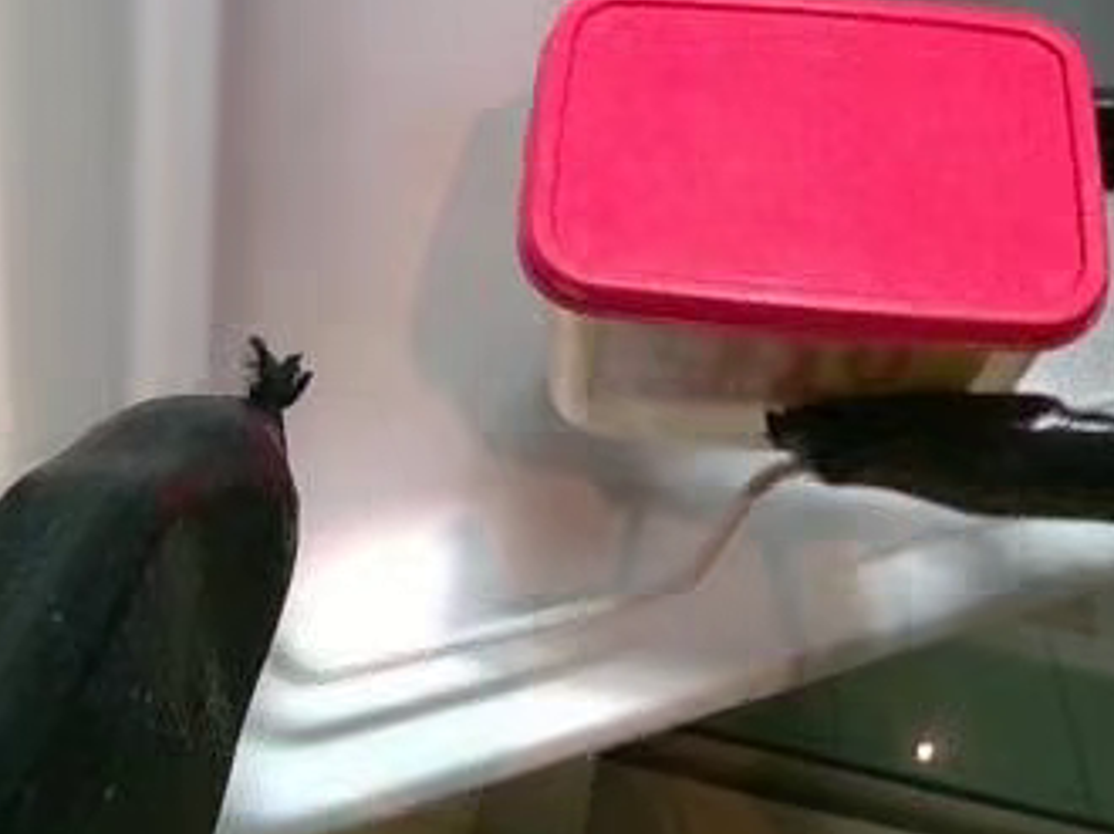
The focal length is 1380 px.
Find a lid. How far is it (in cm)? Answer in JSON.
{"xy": [845, 170], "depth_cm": 22.8}
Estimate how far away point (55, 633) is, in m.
0.065
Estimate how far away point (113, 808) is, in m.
0.068
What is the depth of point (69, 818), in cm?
6.4
